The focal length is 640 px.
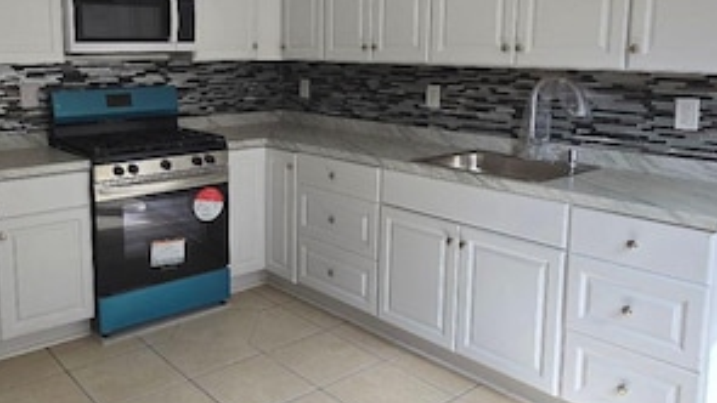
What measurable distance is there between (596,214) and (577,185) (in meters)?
0.17

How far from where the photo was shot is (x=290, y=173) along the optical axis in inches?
137

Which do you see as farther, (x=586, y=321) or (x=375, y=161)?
(x=375, y=161)

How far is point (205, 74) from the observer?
383 centimetres

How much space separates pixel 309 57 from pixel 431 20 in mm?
879

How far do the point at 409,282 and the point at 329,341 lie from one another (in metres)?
0.50

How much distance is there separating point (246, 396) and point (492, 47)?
5.95 ft

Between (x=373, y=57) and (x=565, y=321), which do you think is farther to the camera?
(x=373, y=57)

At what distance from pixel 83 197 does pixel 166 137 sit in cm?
57

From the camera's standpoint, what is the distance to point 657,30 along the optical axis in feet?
7.97

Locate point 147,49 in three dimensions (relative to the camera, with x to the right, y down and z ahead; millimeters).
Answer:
(-1129, -806, 3182)

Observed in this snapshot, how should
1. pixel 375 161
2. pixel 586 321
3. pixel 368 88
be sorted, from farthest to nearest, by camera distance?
pixel 368 88
pixel 375 161
pixel 586 321

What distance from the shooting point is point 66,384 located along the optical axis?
262 centimetres

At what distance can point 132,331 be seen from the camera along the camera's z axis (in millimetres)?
3094

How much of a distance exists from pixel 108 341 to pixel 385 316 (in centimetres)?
133

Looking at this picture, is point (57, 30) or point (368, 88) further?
point (368, 88)

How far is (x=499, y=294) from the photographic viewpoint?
271cm

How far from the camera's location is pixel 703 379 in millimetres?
2285

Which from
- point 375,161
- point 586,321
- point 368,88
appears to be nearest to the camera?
point 586,321

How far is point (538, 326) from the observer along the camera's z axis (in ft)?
8.59

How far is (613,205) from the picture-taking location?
7.73ft

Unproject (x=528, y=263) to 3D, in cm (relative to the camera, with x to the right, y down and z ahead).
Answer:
(62, 22, 260)

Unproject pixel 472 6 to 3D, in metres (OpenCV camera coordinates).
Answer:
(0.49, -0.89, 2.89)
